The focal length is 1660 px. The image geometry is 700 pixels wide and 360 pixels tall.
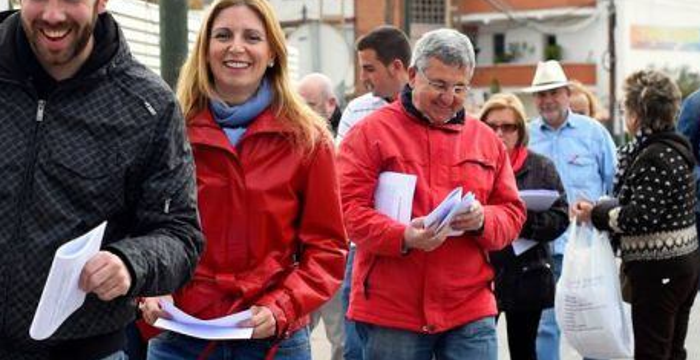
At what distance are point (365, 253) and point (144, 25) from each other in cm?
649

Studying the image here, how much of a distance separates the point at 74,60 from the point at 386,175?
252 centimetres

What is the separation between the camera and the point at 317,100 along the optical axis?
9.62 metres

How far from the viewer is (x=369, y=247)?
6.24 m

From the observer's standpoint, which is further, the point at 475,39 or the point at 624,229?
the point at 475,39

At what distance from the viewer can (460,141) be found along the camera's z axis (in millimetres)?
6414

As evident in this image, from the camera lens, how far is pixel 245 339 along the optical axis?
16.5ft

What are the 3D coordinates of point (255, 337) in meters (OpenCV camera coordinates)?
(-0.28, 0.47, 4.96)

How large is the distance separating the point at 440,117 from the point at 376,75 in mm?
2107

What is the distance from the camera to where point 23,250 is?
3.85 meters

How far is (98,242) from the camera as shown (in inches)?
147

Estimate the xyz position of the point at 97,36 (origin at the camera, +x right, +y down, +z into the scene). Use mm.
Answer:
(-625, -356, 4081)

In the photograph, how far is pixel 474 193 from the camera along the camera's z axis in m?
6.36

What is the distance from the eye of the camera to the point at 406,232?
6109 mm

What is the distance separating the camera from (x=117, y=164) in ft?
13.0

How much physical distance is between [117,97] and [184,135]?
0.88ft

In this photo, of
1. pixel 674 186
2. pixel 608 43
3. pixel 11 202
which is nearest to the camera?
pixel 11 202

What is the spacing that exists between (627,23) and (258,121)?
6631 centimetres

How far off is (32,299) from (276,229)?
1369mm

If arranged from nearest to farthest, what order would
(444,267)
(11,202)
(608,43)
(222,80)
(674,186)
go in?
(11,202), (222,80), (444,267), (674,186), (608,43)

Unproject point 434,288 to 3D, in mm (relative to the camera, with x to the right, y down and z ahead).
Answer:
(316, 408, 6233)

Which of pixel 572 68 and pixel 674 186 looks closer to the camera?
pixel 674 186

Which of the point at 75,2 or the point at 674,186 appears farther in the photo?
the point at 674,186
